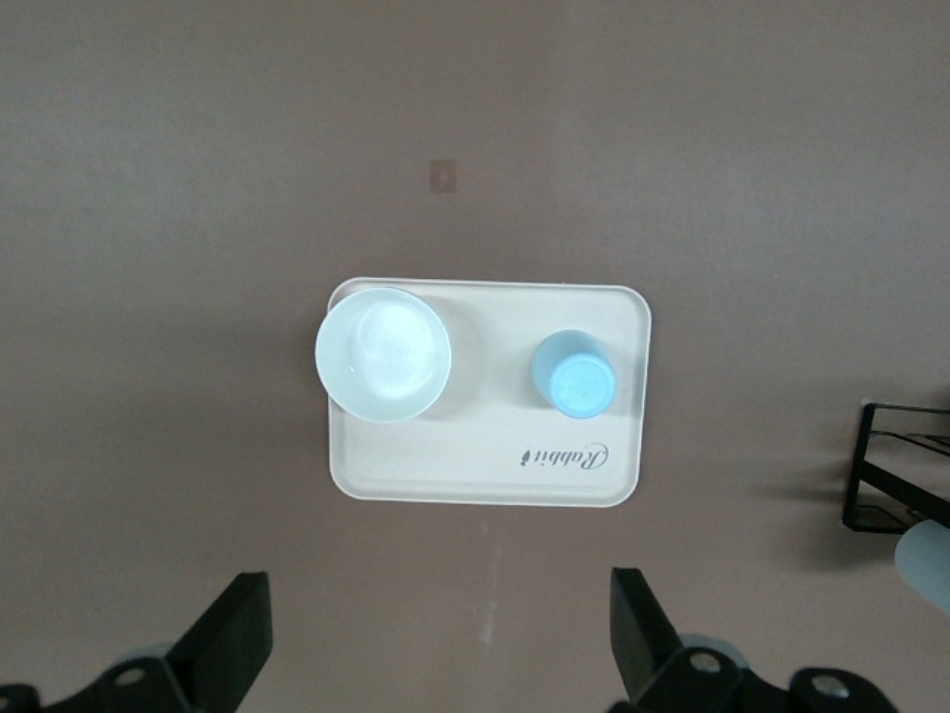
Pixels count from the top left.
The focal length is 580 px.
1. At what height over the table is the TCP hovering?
40.3 centimeters.
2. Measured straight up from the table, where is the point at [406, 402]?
3.8 centimeters.
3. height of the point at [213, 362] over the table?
0.0 centimeters.
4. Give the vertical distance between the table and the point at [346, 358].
2.9 centimeters.
